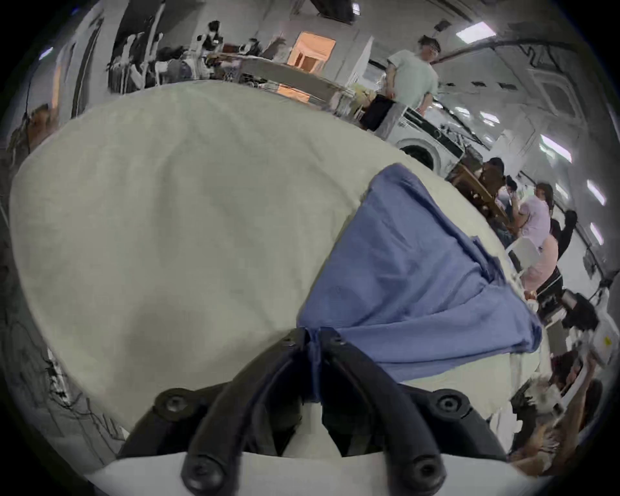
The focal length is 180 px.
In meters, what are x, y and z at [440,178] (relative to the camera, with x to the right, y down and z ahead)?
(0.782, -0.421, 0.870)

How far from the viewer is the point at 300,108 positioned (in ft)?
1.82

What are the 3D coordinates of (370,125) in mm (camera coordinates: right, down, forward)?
(577, -1183, 1450)

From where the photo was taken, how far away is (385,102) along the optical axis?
1231 millimetres

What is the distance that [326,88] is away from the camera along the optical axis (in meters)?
0.75

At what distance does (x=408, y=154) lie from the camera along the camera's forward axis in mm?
1135

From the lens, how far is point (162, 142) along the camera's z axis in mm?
159

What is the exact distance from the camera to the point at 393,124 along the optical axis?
1.02 m

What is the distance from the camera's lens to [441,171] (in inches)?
44.01

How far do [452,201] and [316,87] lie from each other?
0.90m

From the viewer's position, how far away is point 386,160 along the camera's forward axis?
432mm

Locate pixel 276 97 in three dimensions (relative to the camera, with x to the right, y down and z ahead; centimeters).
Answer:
(-14.3, -63.4, 59.2)

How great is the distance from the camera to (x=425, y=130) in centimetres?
94.8
